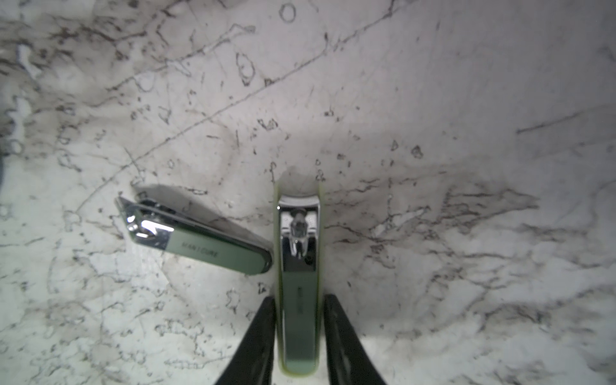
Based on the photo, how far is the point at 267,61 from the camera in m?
0.077

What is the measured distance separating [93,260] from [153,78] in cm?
7.6

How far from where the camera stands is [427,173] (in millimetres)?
85

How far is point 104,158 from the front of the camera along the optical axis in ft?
0.275

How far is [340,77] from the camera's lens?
7.8 centimetres

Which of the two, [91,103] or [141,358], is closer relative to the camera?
[91,103]

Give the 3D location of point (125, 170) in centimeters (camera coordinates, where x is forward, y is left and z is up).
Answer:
(8.5, 6.9, 0.6)

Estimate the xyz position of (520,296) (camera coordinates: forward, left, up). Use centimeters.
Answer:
(9.6, -9.8, -4.6)

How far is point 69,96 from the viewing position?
0.079 meters

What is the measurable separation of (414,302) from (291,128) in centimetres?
8.9

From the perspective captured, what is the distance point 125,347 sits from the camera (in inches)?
3.96

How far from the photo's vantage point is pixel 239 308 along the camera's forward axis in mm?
97

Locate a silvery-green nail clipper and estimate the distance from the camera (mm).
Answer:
(299, 267), 84 mm

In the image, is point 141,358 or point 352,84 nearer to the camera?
point 352,84

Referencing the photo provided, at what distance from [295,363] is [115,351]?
0.279ft

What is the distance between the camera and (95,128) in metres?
0.081

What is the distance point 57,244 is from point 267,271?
8.8 centimetres
